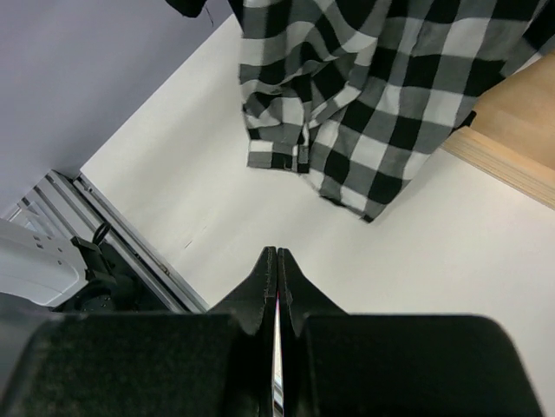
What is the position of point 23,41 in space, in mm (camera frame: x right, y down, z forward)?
(-375, -249, 490)

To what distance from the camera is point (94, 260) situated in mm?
420

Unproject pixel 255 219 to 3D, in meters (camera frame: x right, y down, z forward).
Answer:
(-0.039, 0.011, 0.525)

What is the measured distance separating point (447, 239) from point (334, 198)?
162 millimetres

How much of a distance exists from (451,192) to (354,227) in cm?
14.4

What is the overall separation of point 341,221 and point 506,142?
0.260 m

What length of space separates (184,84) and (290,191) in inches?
12.45

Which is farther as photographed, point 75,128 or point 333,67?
point 75,128

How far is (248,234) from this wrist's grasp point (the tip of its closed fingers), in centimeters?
37.3

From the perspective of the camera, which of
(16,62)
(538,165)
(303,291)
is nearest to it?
(303,291)

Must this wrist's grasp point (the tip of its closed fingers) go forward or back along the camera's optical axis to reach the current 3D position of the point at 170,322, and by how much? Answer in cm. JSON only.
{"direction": "back", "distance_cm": 11.5}

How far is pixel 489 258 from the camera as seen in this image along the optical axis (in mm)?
438

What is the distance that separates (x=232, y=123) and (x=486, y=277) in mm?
452

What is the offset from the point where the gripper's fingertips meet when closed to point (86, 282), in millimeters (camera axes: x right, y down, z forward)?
(-223, 62, 240)

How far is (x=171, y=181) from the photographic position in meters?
0.581

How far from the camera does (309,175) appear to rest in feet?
1.688

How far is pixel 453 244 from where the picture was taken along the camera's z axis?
45.3cm

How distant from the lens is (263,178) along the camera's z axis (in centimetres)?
54.5

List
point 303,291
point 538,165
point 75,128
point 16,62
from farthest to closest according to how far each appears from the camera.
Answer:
1. point 75,128
2. point 16,62
3. point 538,165
4. point 303,291

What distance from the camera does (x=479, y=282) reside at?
43.1 cm

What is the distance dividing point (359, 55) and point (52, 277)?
1.348 ft

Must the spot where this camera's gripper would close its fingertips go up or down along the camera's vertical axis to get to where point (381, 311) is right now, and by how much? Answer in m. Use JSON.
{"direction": "down", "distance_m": 0.111}

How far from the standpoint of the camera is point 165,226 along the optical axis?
55.5 cm

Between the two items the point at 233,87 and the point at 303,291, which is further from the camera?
the point at 233,87

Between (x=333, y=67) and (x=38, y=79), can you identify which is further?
(x=38, y=79)

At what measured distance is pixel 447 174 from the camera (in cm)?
48.5

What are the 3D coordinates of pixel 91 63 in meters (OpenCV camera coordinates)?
(-0.328, -0.256, 0.580)
